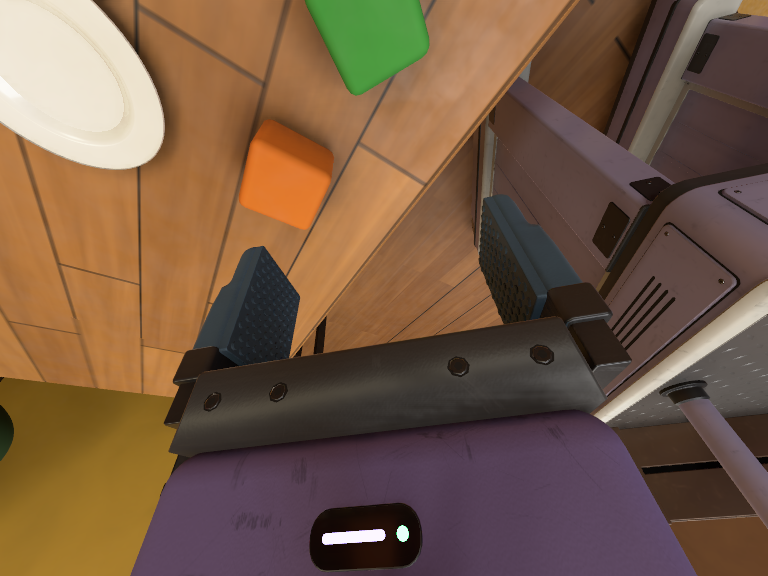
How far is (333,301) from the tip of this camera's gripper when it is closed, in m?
0.351

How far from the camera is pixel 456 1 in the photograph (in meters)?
0.205

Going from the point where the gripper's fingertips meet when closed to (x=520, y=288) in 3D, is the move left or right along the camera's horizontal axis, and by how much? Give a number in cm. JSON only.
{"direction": "right", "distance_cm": 4.6}

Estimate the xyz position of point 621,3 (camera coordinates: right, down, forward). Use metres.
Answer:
(0.668, -0.801, 0.774)

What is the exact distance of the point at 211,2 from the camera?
19.8 centimetres

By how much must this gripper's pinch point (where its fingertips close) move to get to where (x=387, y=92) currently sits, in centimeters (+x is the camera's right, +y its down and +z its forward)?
(0.6, -15.9, 11.5)

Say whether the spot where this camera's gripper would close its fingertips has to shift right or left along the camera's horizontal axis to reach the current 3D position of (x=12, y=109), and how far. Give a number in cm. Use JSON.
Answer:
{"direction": "left", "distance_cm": 30.8}

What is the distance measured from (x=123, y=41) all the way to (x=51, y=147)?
13.5cm

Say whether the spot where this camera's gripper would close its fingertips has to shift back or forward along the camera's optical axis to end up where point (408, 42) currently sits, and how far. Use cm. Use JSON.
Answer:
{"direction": "forward", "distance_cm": 4.9}

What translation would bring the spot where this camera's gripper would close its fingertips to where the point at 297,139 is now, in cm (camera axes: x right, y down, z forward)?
(-7.7, -12.0, 12.2)

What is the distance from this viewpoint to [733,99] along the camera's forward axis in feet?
2.158

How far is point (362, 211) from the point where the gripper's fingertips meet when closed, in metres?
0.222

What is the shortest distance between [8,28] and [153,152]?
0.101 meters

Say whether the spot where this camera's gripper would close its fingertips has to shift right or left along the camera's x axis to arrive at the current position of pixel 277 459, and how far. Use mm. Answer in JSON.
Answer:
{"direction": "left", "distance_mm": 19}

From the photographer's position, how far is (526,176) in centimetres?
67.7

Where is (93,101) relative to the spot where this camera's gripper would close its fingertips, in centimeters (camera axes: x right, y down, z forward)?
(-24.5, -14.3, 10.4)

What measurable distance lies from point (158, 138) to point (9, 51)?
0.098m

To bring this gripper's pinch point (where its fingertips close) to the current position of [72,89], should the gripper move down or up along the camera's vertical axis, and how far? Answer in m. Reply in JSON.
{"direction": "up", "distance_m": 0.148}

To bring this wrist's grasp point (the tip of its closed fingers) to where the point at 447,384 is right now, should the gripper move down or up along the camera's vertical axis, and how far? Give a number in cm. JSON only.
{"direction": "down", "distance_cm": 3.7}

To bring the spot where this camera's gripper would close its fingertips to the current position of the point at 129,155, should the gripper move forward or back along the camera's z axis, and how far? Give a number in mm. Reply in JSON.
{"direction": "forward", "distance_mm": 132}
